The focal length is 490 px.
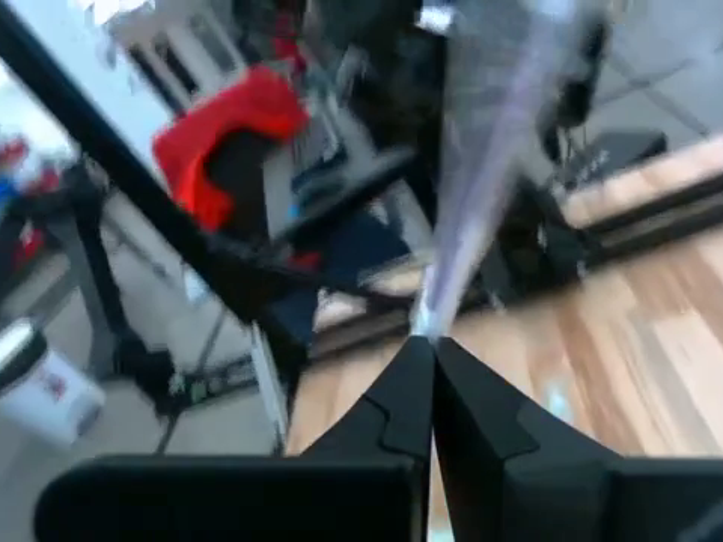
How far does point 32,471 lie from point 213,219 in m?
2.134

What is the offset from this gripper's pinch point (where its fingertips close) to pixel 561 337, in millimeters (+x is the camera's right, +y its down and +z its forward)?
(205, 55, 421)

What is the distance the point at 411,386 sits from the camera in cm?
7.9

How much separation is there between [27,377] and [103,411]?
45.4 centimetres

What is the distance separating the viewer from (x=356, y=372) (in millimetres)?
663

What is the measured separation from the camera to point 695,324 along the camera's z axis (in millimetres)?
458

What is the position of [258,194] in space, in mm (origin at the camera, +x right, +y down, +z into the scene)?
(-331, -246, 1598)

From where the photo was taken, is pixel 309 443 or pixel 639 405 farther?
pixel 309 443

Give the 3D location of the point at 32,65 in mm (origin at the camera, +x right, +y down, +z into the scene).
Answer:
(-321, -201, 490)

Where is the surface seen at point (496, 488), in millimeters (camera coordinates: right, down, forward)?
(17, 27, 60)

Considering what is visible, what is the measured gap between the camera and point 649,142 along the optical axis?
1.728m

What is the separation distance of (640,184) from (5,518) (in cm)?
310.7

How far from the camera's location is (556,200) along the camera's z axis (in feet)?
2.299

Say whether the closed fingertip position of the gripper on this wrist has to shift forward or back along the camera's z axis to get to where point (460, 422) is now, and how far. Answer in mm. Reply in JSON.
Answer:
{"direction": "back", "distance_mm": 32}

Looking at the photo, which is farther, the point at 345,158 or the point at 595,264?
the point at 345,158

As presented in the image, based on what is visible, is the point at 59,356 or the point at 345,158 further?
the point at 59,356

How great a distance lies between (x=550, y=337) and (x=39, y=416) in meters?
2.811

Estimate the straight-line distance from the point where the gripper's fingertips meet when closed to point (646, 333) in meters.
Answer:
0.460

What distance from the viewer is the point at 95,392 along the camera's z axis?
9.091ft

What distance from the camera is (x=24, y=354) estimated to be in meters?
2.452

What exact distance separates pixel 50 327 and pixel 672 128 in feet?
13.340

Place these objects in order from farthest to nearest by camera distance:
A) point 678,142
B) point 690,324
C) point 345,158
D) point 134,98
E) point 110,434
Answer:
point 134,98 > point 110,434 > point 678,142 > point 345,158 > point 690,324

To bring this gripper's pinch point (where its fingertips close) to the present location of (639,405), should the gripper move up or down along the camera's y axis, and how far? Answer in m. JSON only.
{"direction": "down", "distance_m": 0.103}

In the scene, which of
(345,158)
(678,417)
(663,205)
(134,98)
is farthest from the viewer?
(134,98)

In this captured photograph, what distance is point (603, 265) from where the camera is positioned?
1.888 feet

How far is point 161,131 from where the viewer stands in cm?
153.4

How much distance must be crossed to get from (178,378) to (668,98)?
256.3cm
